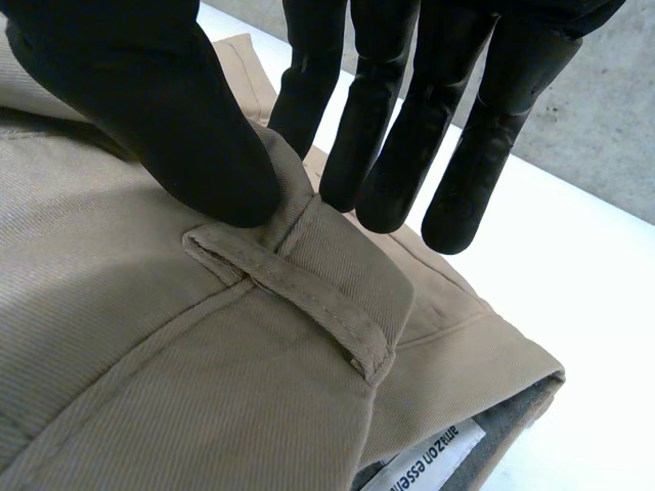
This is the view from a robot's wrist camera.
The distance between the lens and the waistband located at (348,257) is 108 millimetres.
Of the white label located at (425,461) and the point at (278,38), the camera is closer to the white label located at (425,461).
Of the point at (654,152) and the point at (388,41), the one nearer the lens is the point at (388,41).
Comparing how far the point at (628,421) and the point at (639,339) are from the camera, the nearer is the point at (628,421).
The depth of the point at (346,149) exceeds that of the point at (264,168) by 48 millimetres.
